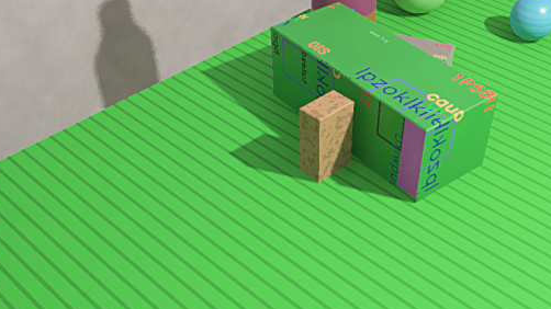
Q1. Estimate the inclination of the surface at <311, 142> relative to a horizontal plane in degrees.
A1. 90°.

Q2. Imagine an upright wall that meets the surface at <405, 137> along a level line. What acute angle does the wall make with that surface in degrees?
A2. 0°.

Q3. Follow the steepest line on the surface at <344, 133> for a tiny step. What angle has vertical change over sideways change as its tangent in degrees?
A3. 90°.

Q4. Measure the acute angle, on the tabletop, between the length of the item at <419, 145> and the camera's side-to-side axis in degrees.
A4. 54°.

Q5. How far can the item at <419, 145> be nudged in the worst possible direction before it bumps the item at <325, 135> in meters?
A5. 0.007 m.

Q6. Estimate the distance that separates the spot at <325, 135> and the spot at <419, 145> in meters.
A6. 0.060 m.

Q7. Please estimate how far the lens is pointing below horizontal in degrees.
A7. 39°.

